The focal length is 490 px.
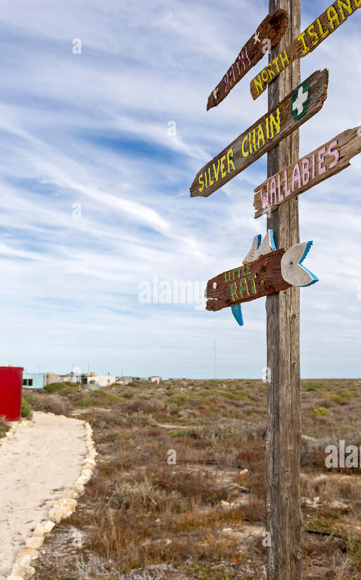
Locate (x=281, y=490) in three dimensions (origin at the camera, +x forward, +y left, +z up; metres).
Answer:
(3.01, -0.63, -1.26)

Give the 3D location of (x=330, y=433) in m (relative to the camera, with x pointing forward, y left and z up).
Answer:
(15.86, -4.90, -4.70)

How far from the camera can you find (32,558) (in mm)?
6332

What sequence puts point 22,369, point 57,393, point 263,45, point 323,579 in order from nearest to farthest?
1. point 263,45
2. point 323,579
3. point 22,369
4. point 57,393

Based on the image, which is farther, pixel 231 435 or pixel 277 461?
pixel 231 435

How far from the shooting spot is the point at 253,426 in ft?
57.6

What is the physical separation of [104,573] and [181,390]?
3719cm

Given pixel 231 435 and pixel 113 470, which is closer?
pixel 113 470

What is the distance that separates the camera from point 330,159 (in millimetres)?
2826

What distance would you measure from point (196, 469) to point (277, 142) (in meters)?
10.0

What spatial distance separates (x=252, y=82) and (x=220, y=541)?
232 inches

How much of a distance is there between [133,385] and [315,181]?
48474 mm

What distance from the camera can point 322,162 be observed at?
9.51ft

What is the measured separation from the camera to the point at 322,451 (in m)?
12.2

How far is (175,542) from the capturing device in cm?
665

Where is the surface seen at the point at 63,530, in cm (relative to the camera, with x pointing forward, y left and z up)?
(752, 185, -382)

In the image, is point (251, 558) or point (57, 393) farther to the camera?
point (57, 393)

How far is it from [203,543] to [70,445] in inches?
390

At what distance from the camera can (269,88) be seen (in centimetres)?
367

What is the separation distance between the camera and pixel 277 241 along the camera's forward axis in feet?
10.9

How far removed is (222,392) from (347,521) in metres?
33.2

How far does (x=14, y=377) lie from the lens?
1953cm

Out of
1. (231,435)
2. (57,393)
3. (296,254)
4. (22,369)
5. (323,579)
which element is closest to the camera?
(296,254)
